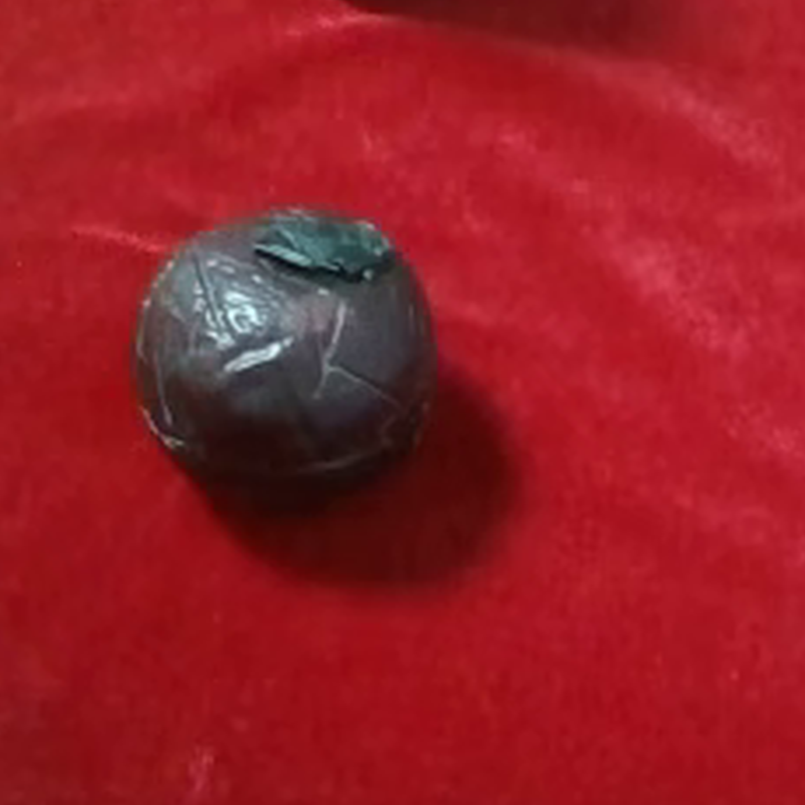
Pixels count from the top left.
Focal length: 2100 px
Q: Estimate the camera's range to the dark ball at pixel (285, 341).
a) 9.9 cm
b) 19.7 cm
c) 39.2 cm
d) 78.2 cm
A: c) 39.2 cm
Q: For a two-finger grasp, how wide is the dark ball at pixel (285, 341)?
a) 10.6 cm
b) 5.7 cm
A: b) 5.7 cm
